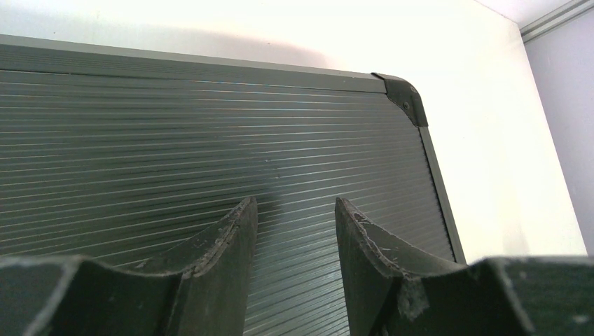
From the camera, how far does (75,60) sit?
135 mm

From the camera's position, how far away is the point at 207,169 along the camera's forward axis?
0.155 metres

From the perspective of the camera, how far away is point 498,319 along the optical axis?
3.3 cm

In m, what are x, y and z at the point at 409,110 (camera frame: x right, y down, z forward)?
(0.090, -0.047, 0.243)

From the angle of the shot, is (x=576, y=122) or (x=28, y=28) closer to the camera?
(x=28, y=28)

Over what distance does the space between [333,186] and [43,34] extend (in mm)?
227

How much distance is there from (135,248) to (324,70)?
160mm

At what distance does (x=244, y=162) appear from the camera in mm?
166

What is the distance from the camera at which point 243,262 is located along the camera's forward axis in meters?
0.106

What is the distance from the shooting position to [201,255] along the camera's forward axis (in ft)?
0.258

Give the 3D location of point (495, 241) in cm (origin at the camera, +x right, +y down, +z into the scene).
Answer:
(28.4, 10.4, 43.0)

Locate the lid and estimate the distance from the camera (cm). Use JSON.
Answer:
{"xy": [176, 139], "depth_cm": 15.1}

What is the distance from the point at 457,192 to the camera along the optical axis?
410 mm

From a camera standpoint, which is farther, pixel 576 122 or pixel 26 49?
pixel 576 122

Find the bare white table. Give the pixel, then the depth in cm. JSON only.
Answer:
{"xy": [490, 174], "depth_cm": 46.7}

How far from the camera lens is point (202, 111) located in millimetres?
161

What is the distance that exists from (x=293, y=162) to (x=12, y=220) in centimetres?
12.8

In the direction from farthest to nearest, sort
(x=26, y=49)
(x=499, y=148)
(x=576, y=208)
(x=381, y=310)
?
(x=576, y=208), (x=499, y=148), (x=26, y=49), (x=381, y=310)

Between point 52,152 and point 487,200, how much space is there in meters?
0.504
